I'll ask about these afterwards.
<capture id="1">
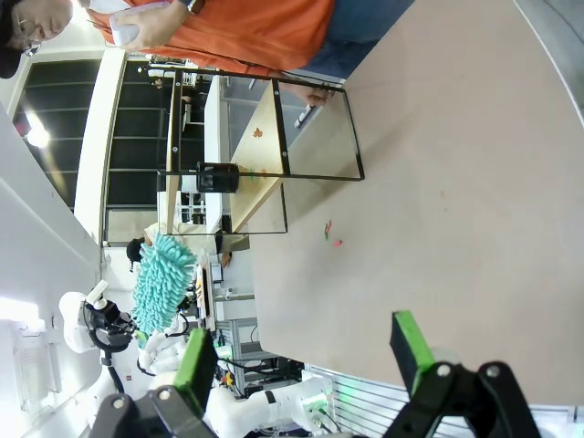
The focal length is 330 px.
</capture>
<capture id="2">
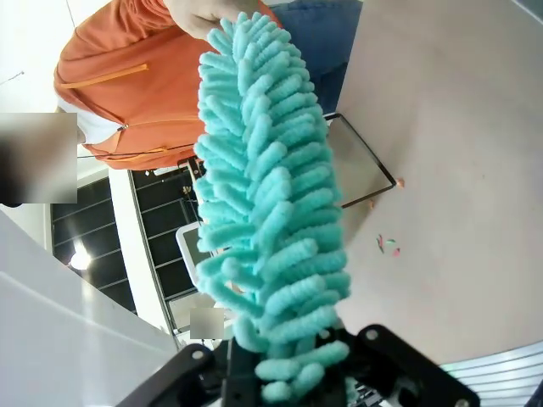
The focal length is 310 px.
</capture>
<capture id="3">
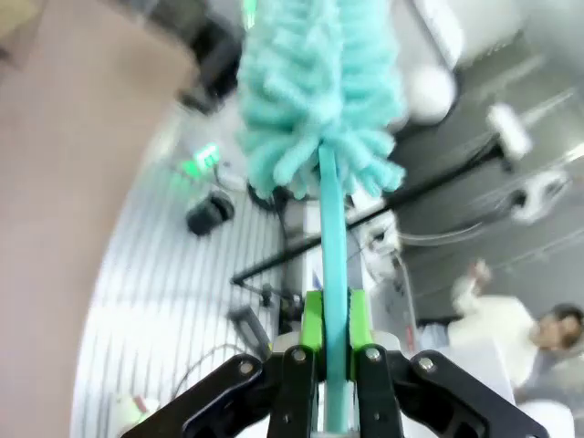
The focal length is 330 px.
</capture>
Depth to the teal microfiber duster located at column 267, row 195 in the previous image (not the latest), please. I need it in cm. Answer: 10.9 centimetres from the camera.
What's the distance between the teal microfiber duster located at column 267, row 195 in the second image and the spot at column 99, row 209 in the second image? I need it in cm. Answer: That's roughly 744.9 centimetres.
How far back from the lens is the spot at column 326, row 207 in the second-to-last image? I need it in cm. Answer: About 11.3 centimetres.
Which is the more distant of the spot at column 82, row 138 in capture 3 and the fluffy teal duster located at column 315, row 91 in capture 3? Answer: The spot at column 82, row 138 in capture 3, I'd say.
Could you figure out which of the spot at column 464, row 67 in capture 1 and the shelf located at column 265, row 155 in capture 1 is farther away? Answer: The shelf located at column 265, row 155 in capture 1 lies farther out.
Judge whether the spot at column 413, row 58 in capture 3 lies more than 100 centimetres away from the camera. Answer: no
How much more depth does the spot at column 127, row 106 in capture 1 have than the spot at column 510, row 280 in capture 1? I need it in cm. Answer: My estimate is 576.6 centimetres.
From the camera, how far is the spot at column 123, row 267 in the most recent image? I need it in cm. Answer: Looks like 63.1 centimetres.
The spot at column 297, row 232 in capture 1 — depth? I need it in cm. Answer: Roughly 88.0 centimetres.
